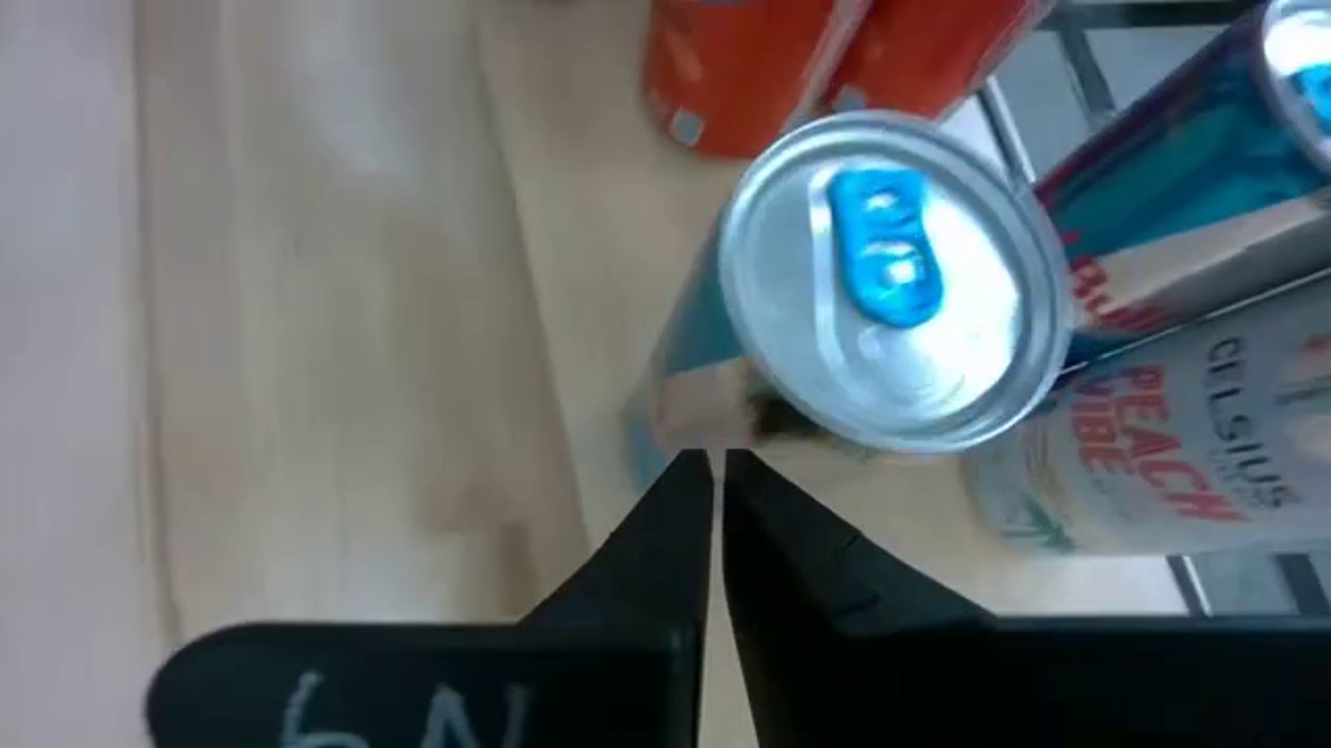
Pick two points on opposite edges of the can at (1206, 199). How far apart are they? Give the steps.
Real size ≈ 4.9 cm
Opposite edges: (1162, 84), (1244, 298)
Size in the image = √((1244 - 1162)² + (298 - 84)²) = 229 px
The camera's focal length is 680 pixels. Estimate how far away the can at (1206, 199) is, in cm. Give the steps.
Depth = focal length · real size / size in the image = 680 · 4.9 / 229 = 14.6 cm
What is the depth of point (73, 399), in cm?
23.5
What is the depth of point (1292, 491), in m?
0.132
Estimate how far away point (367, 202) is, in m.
0.273
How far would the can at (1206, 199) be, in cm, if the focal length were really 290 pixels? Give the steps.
Depth = focal length · real size / size in the image = 290 · 4.9 / 229 = 6.2 cm
